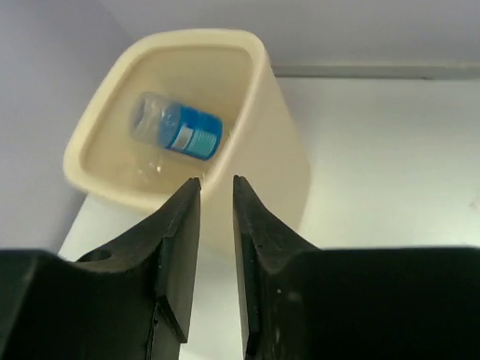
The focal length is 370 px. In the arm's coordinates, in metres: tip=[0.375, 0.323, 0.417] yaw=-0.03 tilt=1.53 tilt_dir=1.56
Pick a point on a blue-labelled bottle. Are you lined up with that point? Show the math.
Blue-labelled bottle: pixel (164, 122)
Where the gripper would land if lowered vertically: (365, 337)
Offset right in the picture ≈ -0.164 m
Offset up in the picture ≈ 0.222 m
Picture right, in the arm's axes = (cos(yaw), sin(yaw)) = (cos(-0.03), sin(-0.03)) = (1.000, -0.030)
Picture up, in the arm's axes = (-sin(yaw), cos(yaw)) = (0.030, 1.000)
Move = offset right × picture right + offset up × picture up = -0.164 × (1.000, -0.030) + 0.222 × (0.030, 1.000) = (-0.157, 0.227) m
Target = tip + move = (0.375, 0.323) + (-0.157, 0.227) = (0.218, 0.550) m
Length of the move = √((-0.157)² + 0.227²) = 0.276 m
Lined up (within 0.02 m)? 0.276 ≥ 0.02, so no
